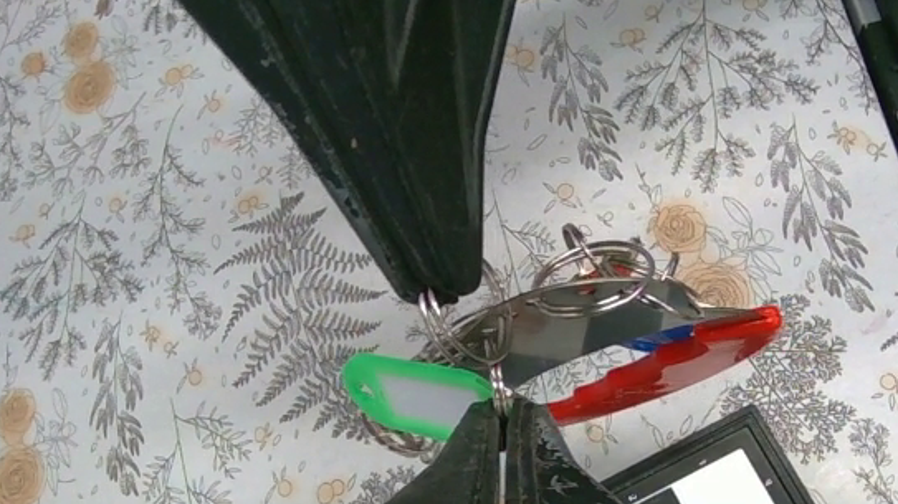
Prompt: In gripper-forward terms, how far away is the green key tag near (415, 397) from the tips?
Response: 0.008 meters

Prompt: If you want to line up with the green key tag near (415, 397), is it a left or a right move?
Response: left

